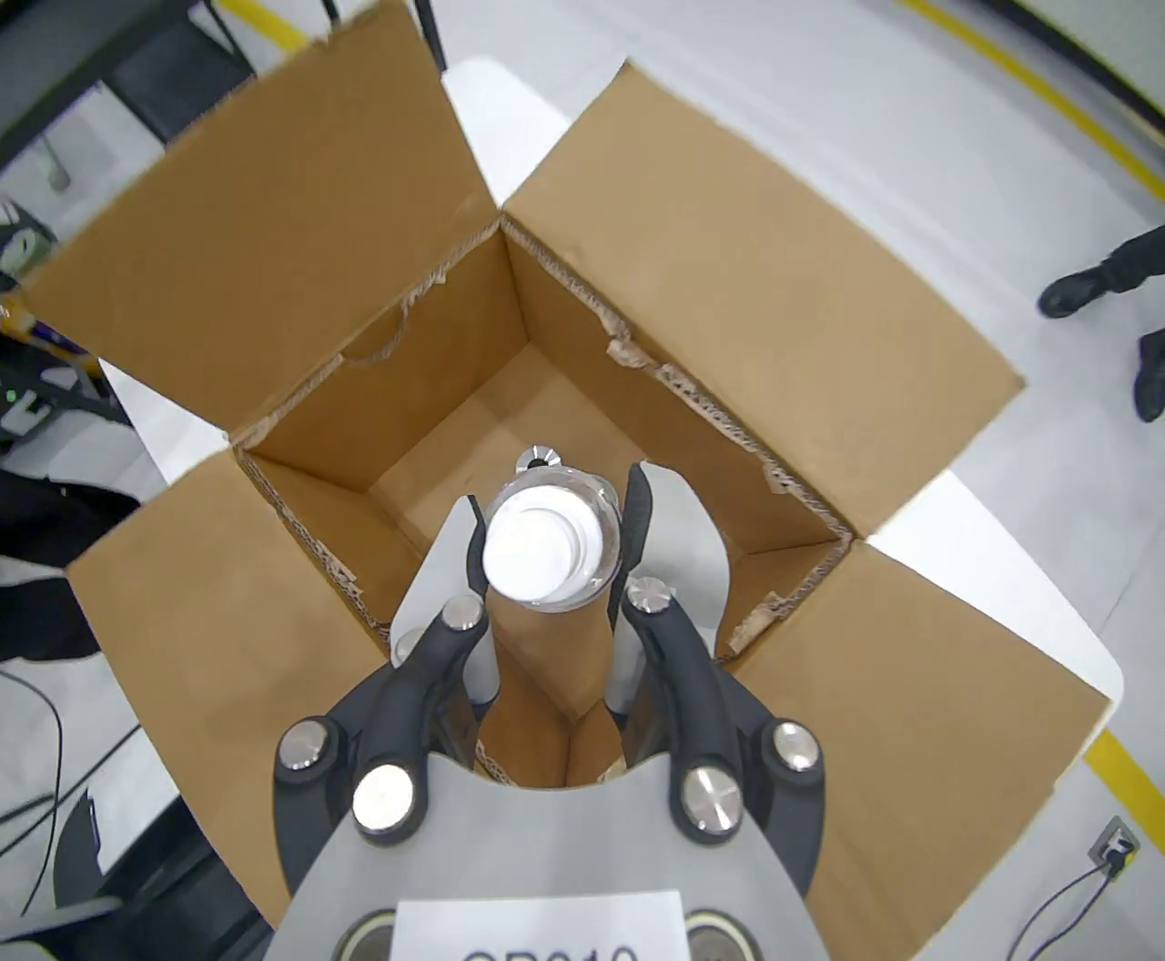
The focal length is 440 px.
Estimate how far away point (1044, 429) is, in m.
1.025
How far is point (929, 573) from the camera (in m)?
0.377
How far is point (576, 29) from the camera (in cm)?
139.0
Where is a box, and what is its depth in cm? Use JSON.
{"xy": [637, 300], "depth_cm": 26.8}
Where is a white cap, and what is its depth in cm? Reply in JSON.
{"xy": [546, 547], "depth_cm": 9.1}
